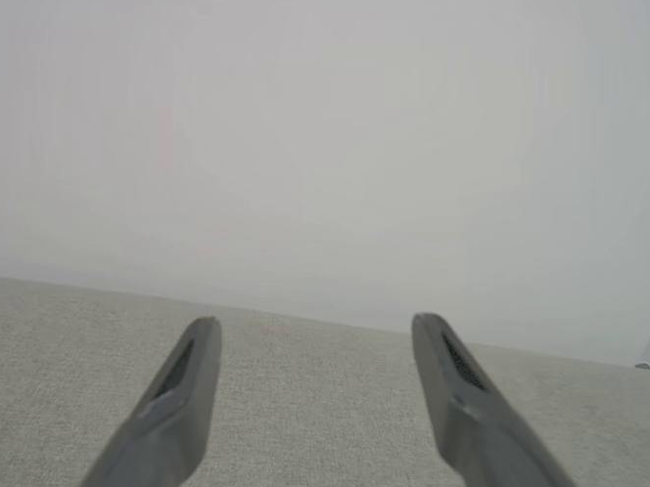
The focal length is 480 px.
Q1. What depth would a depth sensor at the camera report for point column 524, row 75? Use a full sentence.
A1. The distance from the camera to point column 524, row 75 is 573 millimetres.

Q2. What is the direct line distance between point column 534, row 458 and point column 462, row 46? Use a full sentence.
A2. From point column 534, row 458 to point column 462, row 46 it is 558 millimetres.

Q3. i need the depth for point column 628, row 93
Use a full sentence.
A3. Point column 628, row 93 sits 604 millimetres from the camera.

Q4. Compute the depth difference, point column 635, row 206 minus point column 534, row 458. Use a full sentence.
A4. Point column 635, row 206 is farther from the camera than point column 534, row 458 by 607 millimetres.

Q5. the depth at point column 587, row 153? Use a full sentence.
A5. Point column 587, row 153 lies at roughly 627 millimetres from the camera.

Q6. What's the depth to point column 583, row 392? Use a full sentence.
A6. The camera depth at point column 583, row 392 is 416 millimetres.

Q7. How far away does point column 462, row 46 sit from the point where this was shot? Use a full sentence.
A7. The z-distance from the camera to point column 462, row 46 is 547 millimetres.

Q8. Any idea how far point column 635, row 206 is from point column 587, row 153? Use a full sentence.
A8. The 3D distance between point column 635, row 206 and point column 587, row 153 comes to 123 millimetres.

